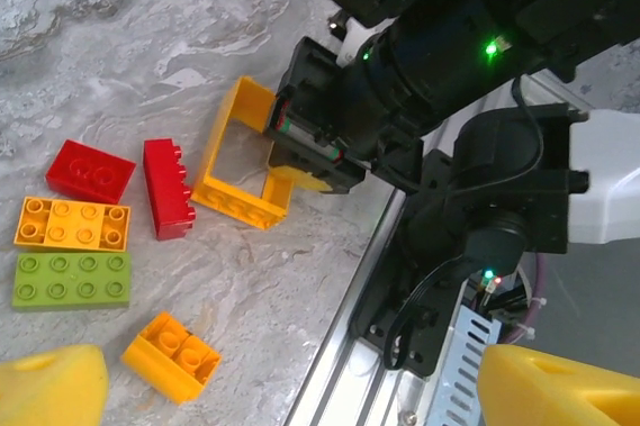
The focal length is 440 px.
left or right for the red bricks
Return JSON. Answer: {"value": "left"}
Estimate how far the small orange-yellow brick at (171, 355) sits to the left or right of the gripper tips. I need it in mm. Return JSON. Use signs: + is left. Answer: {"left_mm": 70}
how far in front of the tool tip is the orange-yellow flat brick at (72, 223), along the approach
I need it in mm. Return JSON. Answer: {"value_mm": 172}
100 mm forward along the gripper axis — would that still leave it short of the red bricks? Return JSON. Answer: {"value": true}
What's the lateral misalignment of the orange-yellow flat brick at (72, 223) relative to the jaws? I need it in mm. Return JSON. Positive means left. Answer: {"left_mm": 137}
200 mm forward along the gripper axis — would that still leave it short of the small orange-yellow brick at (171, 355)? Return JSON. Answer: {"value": false}
